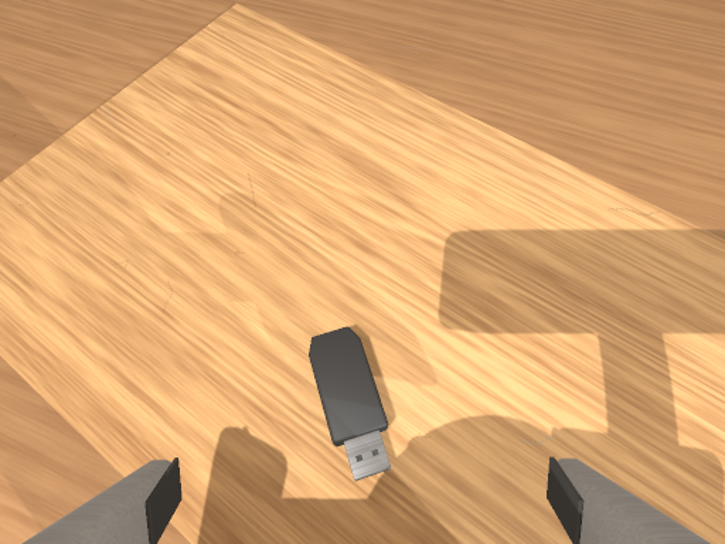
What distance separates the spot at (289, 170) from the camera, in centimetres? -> 21.1
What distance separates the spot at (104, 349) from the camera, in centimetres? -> 17.5
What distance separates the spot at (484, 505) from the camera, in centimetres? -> 14.8
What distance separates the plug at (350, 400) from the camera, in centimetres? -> 15.4
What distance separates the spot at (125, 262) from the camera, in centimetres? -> 19.2
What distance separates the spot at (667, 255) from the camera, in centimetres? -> 18.6
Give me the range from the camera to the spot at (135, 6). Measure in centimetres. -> 27.2
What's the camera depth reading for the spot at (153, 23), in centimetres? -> 26.5
